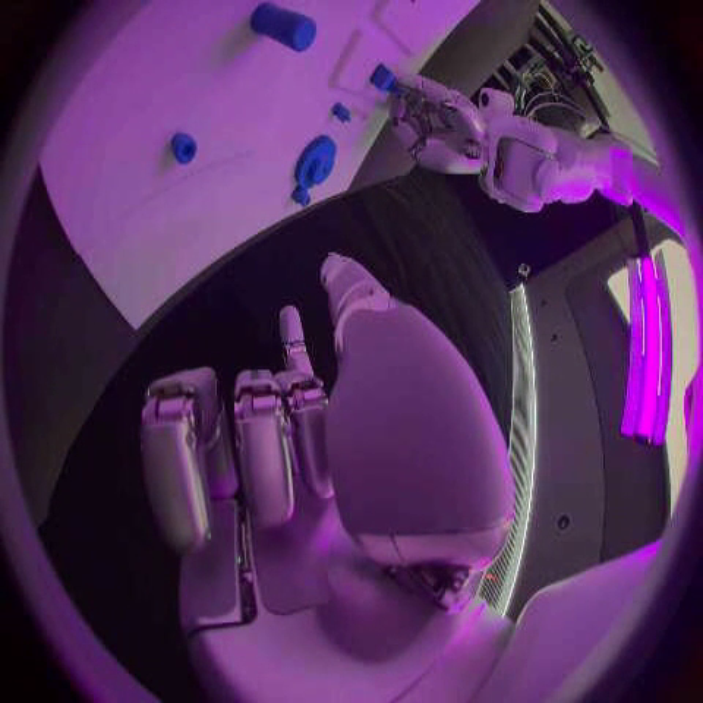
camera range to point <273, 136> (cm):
12.9
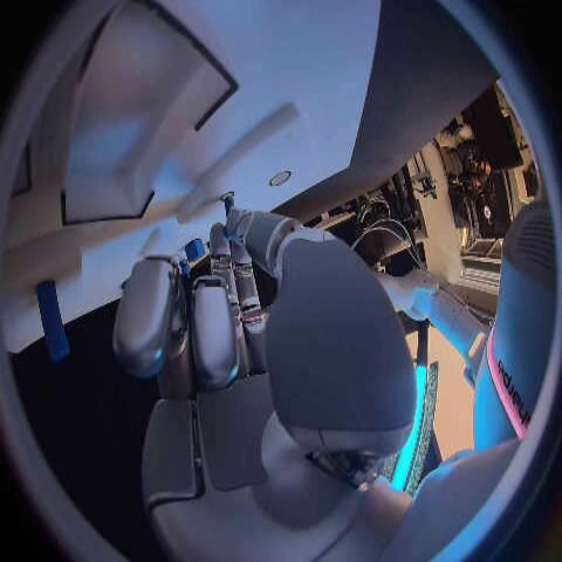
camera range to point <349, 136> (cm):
11.8
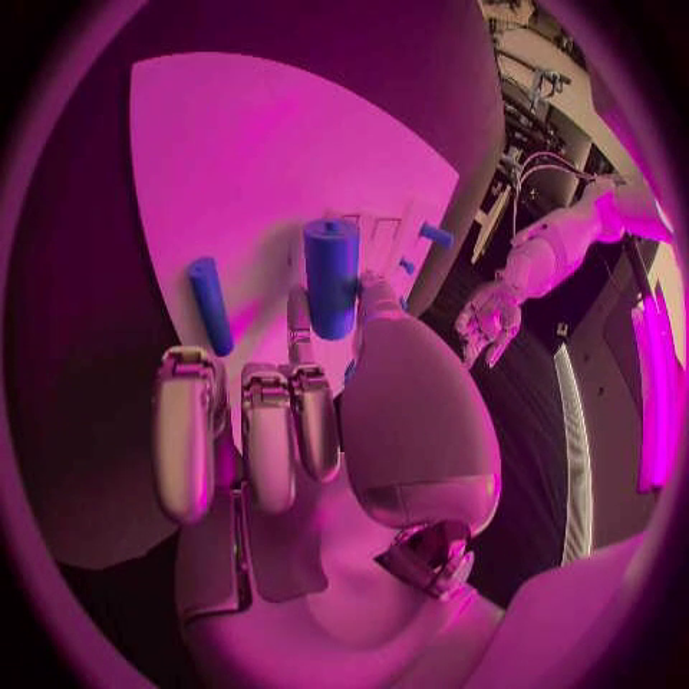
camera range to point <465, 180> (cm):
28.1
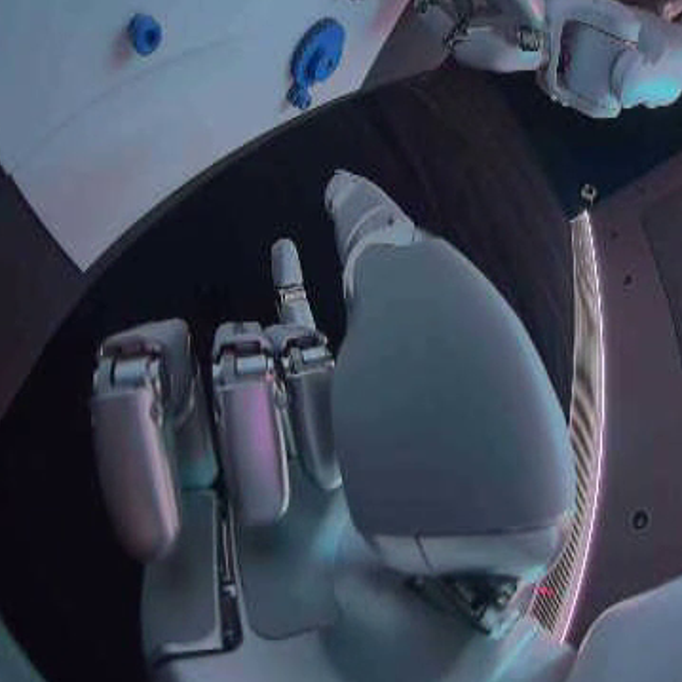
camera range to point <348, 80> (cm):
26.4
